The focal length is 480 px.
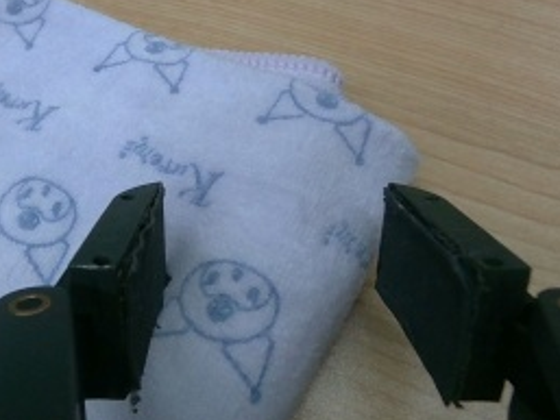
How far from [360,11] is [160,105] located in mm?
92

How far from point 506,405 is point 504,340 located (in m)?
0.041

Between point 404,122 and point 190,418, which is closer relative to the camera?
point 190,418

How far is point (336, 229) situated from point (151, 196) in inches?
1.74

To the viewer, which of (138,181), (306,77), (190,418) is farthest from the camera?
(306,77)

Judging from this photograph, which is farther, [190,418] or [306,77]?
[306,77]

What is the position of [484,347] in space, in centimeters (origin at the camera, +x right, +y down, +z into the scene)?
(2.9, 2.0, 7.3)

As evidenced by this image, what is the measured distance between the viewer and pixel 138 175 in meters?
0.110

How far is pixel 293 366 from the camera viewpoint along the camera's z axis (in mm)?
97

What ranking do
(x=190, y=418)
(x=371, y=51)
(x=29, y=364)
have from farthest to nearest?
(x=371, y=51)
(x=190, y=418)
(x=29, y=364)

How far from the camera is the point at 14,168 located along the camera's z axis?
112 mm

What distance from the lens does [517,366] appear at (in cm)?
7.2

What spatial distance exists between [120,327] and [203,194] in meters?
0.048

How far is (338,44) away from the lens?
0.539 ft

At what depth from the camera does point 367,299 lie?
120 millimetres

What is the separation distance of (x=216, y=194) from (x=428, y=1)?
0.120m

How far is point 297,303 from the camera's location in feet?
0.327

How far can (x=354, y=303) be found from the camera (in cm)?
12.0

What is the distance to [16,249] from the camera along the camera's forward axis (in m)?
0.102

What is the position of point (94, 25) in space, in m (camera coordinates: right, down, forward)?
(-0.056, -0.056, 0.135)

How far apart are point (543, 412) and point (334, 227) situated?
0.174ft

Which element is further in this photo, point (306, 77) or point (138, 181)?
point (306, 77)

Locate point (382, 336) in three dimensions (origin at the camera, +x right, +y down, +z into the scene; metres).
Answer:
(0.024, 0.030, 0.116)
